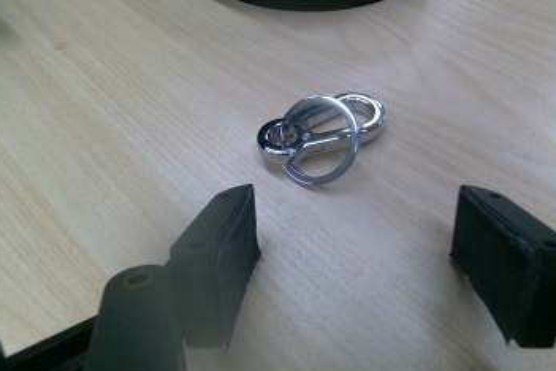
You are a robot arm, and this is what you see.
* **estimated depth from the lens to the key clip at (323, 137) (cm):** 12.7
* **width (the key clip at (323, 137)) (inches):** 1.2
